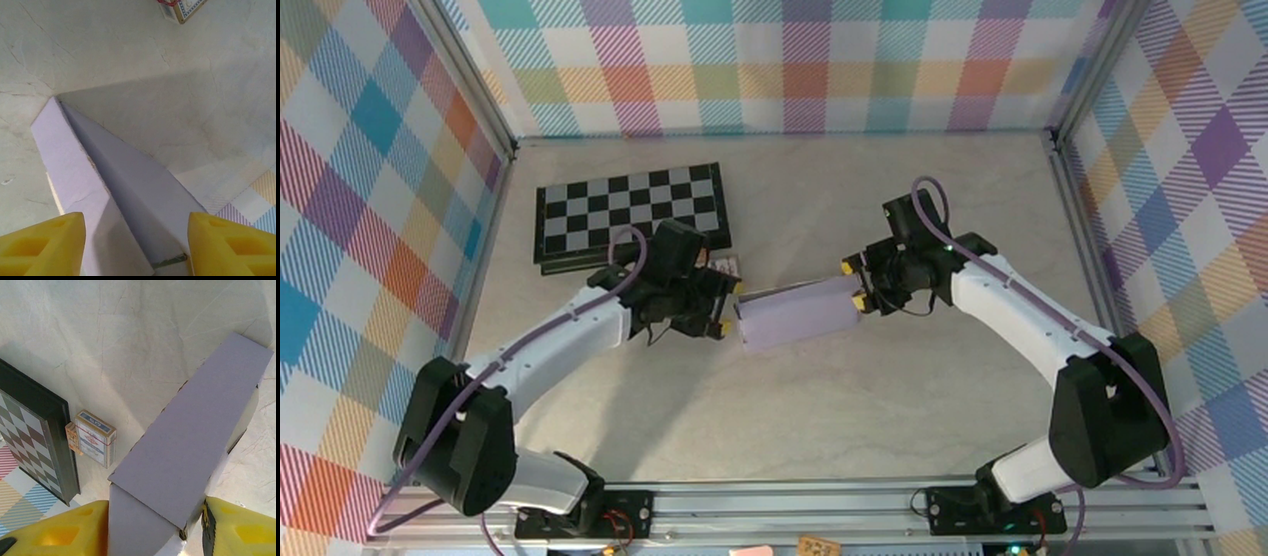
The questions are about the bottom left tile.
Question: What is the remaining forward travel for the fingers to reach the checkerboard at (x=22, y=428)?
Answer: 28.4 centimeters

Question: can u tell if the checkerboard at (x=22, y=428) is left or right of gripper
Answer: left

